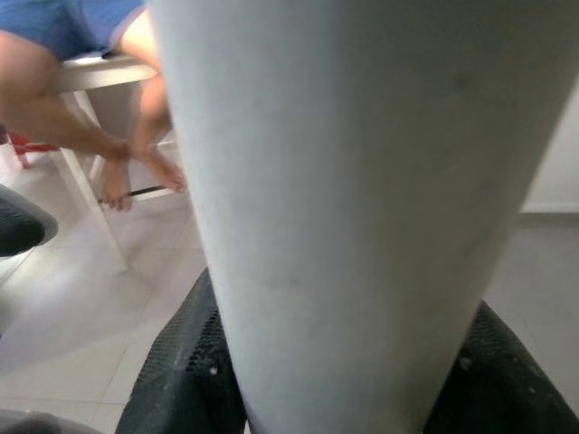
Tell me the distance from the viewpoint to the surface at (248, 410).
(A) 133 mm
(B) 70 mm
(B)
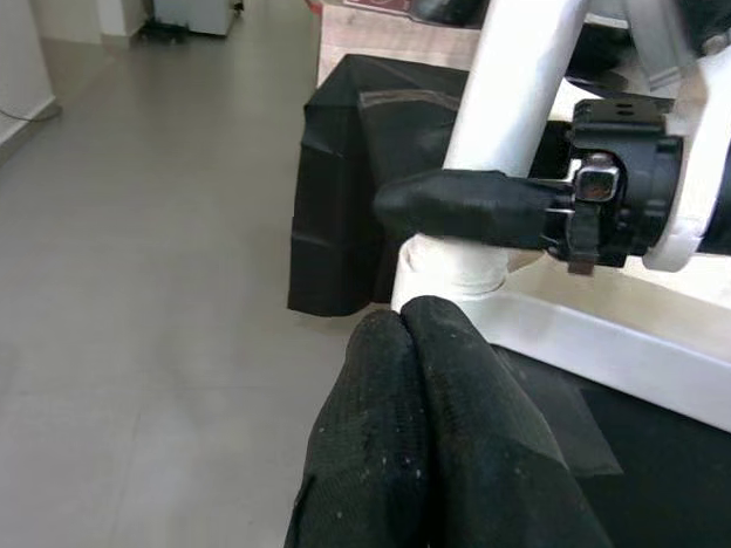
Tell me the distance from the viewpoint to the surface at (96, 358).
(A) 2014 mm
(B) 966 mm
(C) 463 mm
(B)
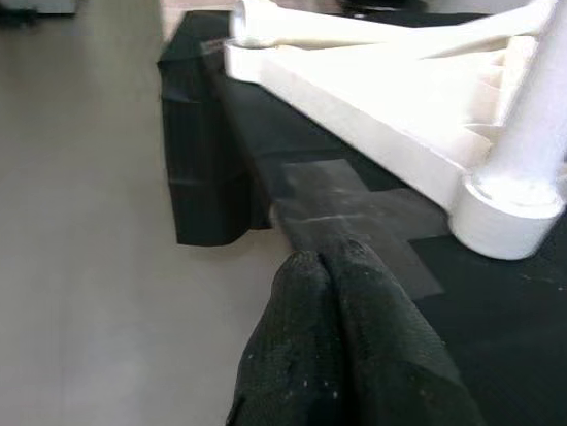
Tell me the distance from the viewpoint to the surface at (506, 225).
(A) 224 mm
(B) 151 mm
(A)
